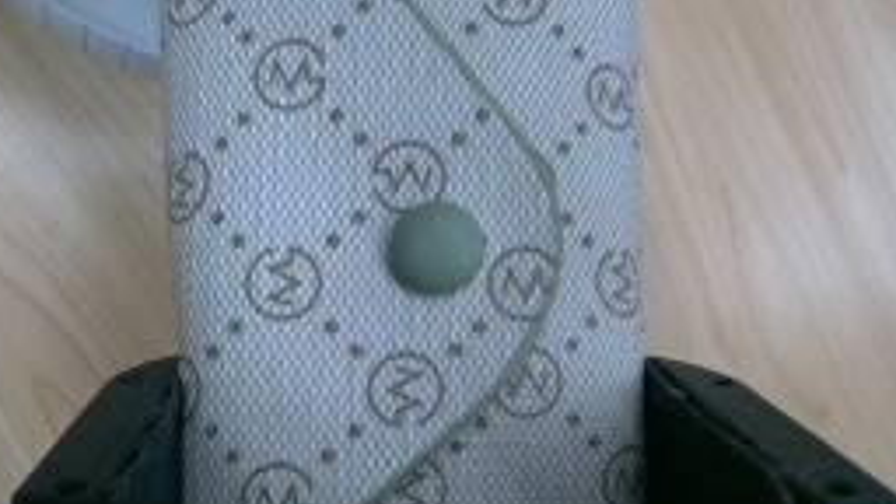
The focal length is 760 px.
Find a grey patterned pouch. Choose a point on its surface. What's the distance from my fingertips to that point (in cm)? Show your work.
Where the fingertips would meet: pixel (411, 418), depth ≈ 11.2 cm
Grey patterned pouch: pixel (407, 271), depth ≈ 8.1 cm
Forward = object depth - fingertip depth = 8.1 - 11.2 = -3.1 cm
Right of the fingertips ≈ -0.3 cm
Down from the fingertips ≈ -1.8 cm
Straight-line distance = √(forward² + right² + down²) = √((-3.1)² + (-0.3)² + (-1.8)²) = 3.6 cm
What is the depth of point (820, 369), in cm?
28.5
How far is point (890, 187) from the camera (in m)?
0.298
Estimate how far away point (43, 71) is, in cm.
18.9
